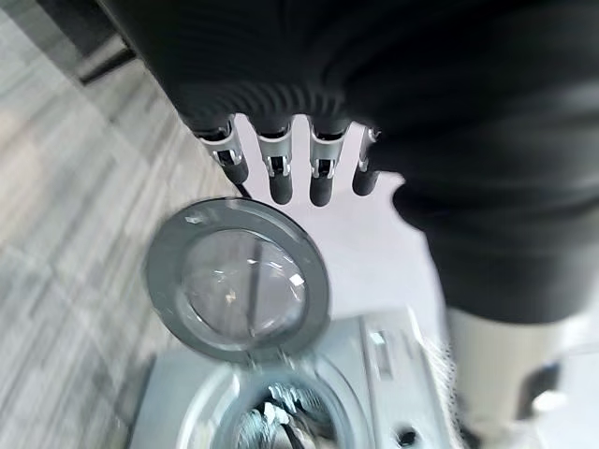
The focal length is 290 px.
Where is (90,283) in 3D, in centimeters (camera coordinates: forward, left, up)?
(70.8, 52.0, -10.3)

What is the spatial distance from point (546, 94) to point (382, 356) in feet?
2.152

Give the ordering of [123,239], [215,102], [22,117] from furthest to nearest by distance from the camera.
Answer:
1. [123,239]
2. [22,117]
3. [215,102]

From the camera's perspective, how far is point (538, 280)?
56mm

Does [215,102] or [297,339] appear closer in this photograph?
[215,102]

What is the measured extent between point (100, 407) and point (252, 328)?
15.54 inches

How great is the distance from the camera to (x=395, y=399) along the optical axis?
0.570 m

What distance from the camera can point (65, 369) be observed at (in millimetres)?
606

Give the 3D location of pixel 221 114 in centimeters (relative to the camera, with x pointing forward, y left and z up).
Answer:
(7.0, 2.0, 3.0)

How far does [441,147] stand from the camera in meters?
0.048

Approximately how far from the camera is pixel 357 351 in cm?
64.8

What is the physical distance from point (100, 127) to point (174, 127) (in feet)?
1.163

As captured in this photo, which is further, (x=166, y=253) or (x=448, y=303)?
(x=166, y=253)

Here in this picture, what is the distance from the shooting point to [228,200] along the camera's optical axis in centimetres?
51.4

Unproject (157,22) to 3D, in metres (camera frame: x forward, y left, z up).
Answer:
(0.050, 0.025, 0.038)

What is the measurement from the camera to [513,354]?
88 mm

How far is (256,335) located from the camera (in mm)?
623

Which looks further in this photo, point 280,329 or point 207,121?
point 280,329

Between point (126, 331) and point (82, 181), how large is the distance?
406 millimetres

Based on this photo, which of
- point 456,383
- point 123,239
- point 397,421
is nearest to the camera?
point 456,383

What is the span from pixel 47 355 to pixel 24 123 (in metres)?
0.522

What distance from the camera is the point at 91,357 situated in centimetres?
66.2

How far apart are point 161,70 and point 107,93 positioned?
110.6cm
